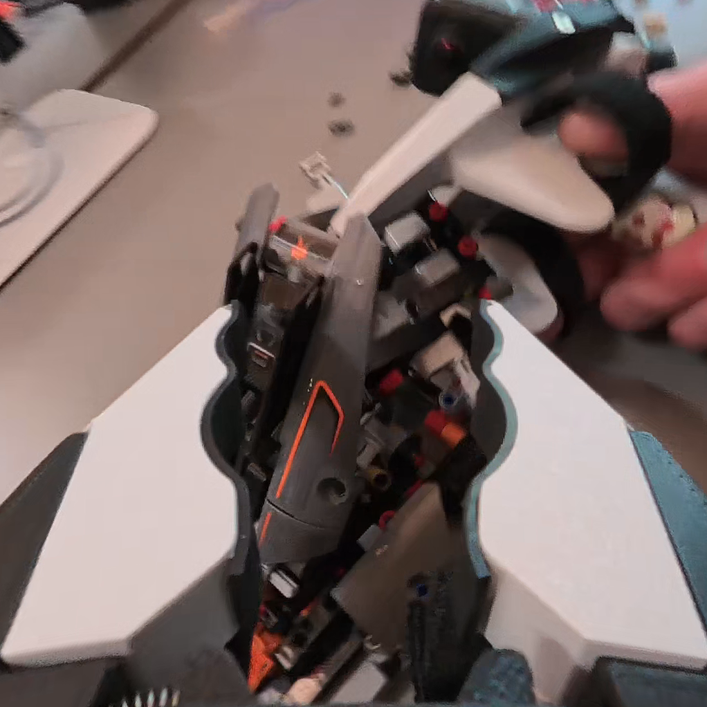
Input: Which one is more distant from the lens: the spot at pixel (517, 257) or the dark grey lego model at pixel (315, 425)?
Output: The spot at pixel (517, 257).
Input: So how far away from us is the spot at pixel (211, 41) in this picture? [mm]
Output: ~489 millimeters.
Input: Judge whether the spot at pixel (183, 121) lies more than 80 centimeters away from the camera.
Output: No.
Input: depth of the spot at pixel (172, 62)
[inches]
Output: ~19.3 inches.
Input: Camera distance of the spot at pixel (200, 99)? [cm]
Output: ~44.2 centimeters.
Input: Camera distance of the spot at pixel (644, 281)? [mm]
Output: ~188 millimeters.
